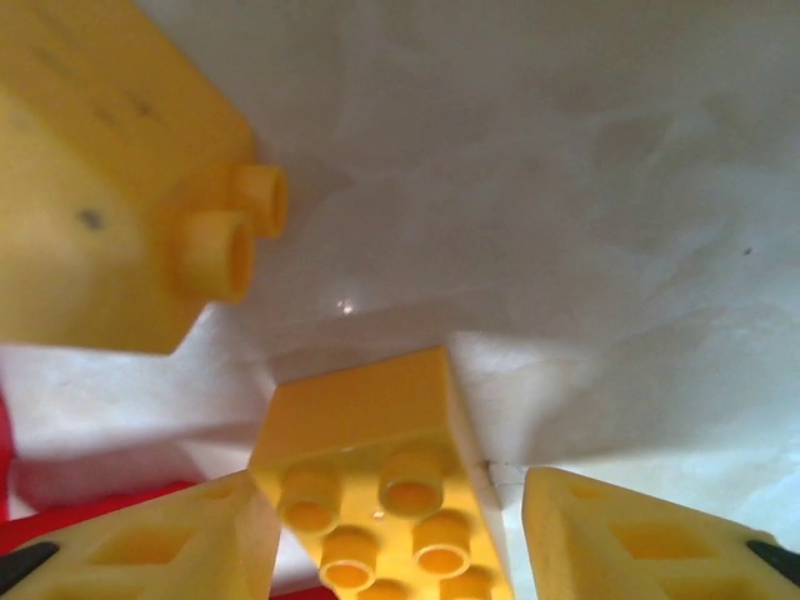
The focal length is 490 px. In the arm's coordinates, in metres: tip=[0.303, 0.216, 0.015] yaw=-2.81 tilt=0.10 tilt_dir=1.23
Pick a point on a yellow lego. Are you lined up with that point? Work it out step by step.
Yellow lego: pixel (389, 489)
Spot straight below the gripper: (403, 491)
Gap right in the picture ≈ -0.002 m
Gap up in the picture ≈ 0.019 m
Picture right, in the arm's axes = (cos(yaw), sin(yaw)) = (cos(-2.81), sin(-2.81)) = (-0.946, -0.326)
Picture up, in the arm's axes = (-sin(yaw), cos(yaw)) = (0.326, -0.946)
Move = gap right × picture right + gap up × picture up = -0.002 × (-0.946, -0.326) + 0.019 × (0.326, -0.946) = (0.008, -0.017) m
Goal = tip + move = (0.303, 0.216) + (0.008, -0.017) = (0.311, 0.199) m
Length of the move = √(0.008² + (-0.017)²) = 0.019 m
Lined up (within 0.02 m)? 0.019 < 0.02, so yes
